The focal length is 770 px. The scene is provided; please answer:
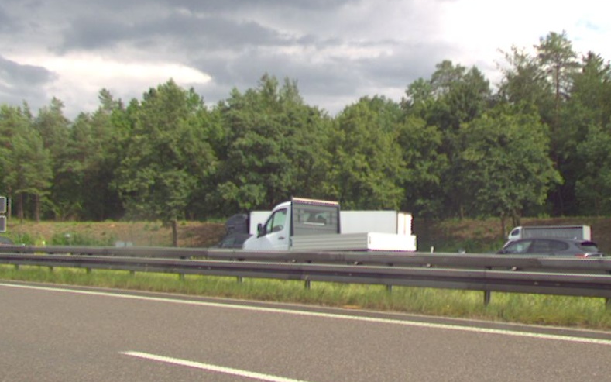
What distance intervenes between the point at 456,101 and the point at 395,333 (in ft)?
218

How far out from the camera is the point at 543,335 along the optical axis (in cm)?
1039

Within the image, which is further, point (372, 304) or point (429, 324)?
point (372, 304)

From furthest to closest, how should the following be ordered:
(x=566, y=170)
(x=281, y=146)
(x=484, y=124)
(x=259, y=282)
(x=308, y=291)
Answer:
(x=566, y=170)
(x=281, y=146)
(x=484, y=124)
(x=259, y=282)
(x=308, y=291)

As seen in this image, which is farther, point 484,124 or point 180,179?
point 180,179

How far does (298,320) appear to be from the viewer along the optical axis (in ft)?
39.1

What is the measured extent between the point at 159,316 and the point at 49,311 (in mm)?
2528

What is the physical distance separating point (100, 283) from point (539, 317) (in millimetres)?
11603

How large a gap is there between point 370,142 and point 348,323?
188ft

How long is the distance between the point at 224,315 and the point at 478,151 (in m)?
50.6

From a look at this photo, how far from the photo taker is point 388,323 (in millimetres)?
11777

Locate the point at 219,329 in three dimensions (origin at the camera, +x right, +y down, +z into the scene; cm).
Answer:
(-121, 191, 1096)

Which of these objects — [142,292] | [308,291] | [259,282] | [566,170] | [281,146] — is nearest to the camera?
[308,291]

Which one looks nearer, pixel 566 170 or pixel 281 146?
pixel 281 146

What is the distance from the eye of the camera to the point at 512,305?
37.7ft

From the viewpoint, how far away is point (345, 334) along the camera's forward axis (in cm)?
1017

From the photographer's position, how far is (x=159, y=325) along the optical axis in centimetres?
1170

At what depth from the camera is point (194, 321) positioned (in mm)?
12101

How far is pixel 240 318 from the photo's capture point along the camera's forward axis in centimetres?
1217

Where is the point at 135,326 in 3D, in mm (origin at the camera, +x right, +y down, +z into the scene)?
(-2496, 1946, 11509)

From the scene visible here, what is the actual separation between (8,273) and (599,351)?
18694 millimetres

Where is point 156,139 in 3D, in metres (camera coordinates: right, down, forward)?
(-14.07, -4.67, 74.31)

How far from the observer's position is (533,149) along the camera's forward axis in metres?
61.3
